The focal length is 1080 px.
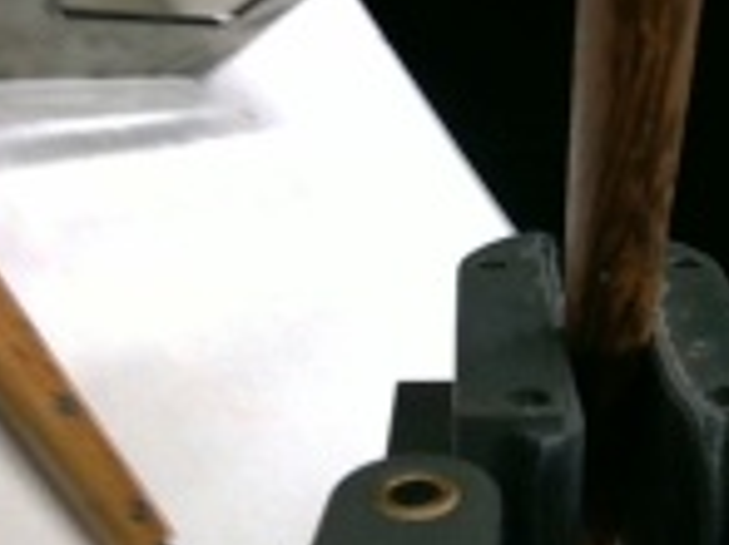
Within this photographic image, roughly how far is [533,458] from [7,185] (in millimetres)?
222

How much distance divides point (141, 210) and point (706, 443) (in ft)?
0.823

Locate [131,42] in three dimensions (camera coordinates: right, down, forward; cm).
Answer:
(-6.4, -6.5, 30.8)

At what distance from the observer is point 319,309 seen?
350mm

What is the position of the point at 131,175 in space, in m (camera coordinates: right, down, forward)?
(-0.065, -0.027, 0.312)

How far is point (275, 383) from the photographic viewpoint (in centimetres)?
31.0

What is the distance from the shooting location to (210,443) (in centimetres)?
27.7

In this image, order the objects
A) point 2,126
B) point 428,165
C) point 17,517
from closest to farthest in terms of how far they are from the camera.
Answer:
1. point 17,517
2. point 2,126
3. point 428,165

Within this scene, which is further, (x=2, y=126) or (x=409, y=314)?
(x=409, y=314)

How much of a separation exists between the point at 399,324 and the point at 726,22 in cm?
84.9

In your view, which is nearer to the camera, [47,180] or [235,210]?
[47,180]

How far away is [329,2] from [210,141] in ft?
0.530

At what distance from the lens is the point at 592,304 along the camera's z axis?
0.083 m

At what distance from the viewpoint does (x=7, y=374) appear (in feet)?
0.742

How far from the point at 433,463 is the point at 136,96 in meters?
0.277

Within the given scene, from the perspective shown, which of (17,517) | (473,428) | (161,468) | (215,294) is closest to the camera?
(473,428)

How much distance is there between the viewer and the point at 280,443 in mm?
297

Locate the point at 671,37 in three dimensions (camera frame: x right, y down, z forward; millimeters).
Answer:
(20, -15, 67)

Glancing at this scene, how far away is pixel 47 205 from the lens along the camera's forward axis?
279 mm

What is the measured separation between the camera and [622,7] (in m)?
0.066

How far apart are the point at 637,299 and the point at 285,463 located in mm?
223

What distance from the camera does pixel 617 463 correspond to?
9.0cm
